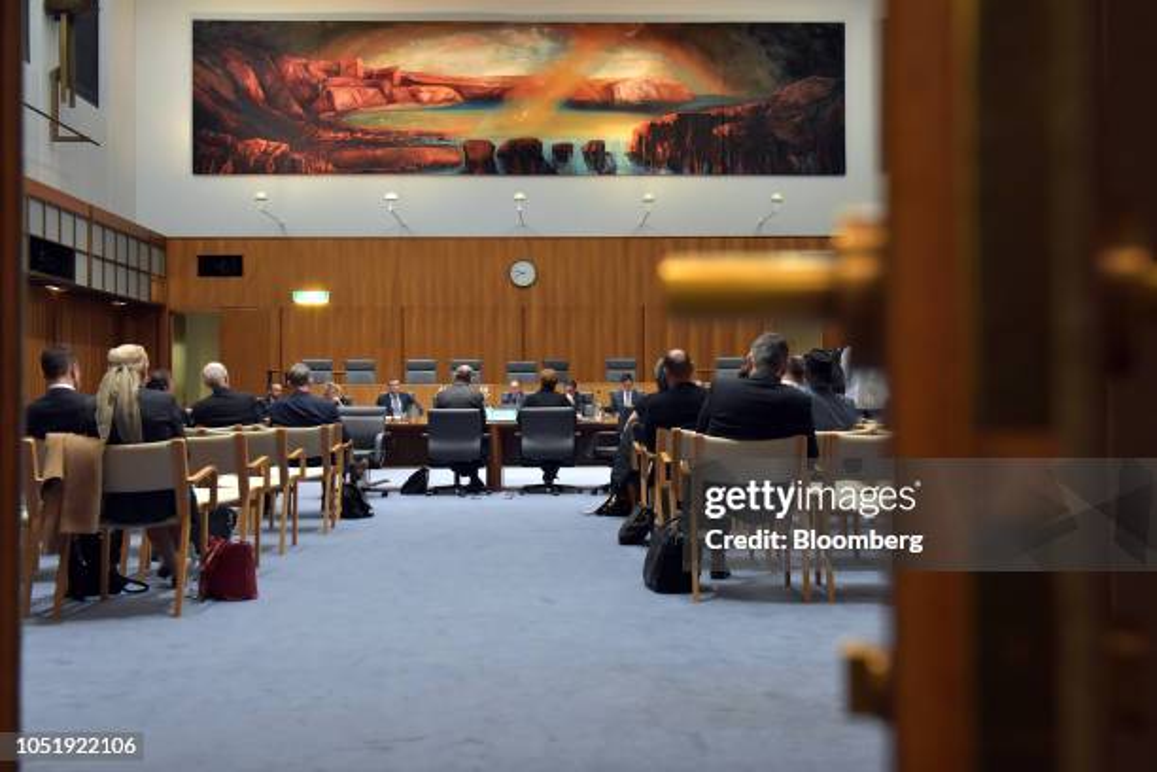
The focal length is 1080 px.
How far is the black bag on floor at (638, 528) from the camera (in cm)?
677.3
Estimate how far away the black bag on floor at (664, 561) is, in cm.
506.6
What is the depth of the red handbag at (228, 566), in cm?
494.9
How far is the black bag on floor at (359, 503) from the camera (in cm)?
832.8
